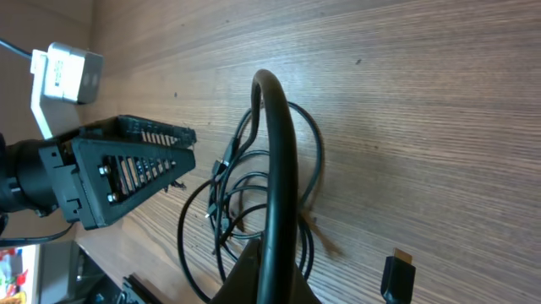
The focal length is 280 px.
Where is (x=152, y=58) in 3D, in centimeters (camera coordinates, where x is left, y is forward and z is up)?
(24.6, 58.3, 19.8)

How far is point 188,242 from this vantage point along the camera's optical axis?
482 millimetres

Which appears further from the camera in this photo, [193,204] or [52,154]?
[193,204]

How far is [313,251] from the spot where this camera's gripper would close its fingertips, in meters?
0.24

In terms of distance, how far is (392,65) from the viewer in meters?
0.27

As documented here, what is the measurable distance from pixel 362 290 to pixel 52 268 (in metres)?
2.36

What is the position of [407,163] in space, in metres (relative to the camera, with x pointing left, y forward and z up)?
(-0.135, 0.263, -0.012)

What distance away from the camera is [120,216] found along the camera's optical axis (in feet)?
0.65

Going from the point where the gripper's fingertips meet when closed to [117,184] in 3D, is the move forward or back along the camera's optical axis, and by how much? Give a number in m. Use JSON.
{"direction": "forward", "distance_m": 0.106}

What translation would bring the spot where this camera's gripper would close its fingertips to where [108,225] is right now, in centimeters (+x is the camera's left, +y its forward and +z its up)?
(11.3, 9.9, -1.8)

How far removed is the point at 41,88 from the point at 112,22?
0.66 metres

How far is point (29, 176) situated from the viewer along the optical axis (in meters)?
0.21

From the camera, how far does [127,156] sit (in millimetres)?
195

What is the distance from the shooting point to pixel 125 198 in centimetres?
19.7

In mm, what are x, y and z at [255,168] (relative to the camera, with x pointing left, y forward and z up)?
(17, 387, -24)

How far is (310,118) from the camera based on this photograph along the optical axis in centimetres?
33.2

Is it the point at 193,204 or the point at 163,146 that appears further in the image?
the point at 193,204

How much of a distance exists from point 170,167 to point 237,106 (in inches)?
8.64

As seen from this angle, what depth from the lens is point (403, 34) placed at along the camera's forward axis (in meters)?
0.27

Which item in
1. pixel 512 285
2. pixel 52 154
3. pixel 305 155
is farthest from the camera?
pixel 305 155

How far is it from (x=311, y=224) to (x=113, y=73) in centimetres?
66.2

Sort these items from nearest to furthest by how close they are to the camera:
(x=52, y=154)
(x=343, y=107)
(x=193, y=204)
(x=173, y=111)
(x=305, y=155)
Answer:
(x=52, y=154) → (x=343, y=107) → (x=305, y=155) → (x=193, y=204) → (x=173, y=111)

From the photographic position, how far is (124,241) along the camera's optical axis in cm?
64.3

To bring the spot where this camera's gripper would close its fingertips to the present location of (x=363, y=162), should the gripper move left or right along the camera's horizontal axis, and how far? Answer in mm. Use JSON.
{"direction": "right", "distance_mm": 102}

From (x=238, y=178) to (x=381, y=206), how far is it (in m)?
0.20

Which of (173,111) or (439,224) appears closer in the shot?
(439,224)

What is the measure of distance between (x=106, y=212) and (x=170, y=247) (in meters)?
0.36
